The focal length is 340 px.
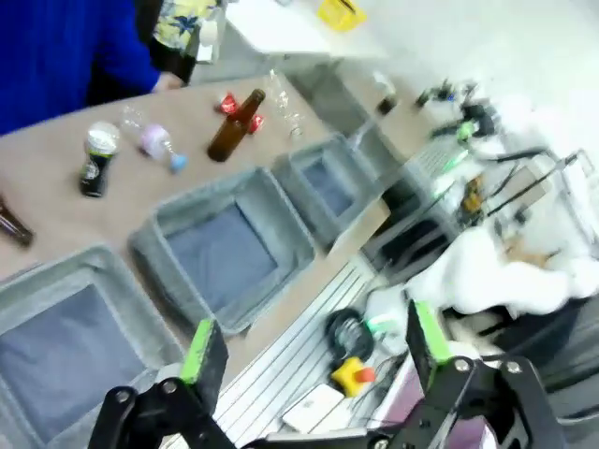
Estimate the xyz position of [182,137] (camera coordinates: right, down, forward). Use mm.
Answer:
(-258, -205, 702)

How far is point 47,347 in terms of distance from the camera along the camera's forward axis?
0.36 metres

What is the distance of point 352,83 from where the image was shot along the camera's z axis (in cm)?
182.4

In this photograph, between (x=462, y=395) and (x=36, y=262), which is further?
(x=36, y=262)

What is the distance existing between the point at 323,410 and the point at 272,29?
4.511 ft

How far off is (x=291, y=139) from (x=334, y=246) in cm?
33.4

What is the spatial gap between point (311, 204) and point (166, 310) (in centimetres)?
38.7

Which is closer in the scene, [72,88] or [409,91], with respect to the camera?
[72,88]

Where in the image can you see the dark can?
[97,159]

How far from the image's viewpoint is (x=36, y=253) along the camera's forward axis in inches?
16.13

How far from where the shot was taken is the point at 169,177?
0.64 meters

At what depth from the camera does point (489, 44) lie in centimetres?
238.5

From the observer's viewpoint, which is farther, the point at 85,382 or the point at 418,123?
the point at 418,123

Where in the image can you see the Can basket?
(323,184)

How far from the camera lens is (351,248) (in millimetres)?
877

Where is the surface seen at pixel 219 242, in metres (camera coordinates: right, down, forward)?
(-0.152, 0.024, 0.632)

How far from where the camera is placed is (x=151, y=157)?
24.83 inches

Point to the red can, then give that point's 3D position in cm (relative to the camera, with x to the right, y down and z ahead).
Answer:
(227, 101), at (-17.8, -31.8, 78.8)

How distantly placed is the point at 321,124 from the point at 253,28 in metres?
0.51

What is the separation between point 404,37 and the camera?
2.75 metres
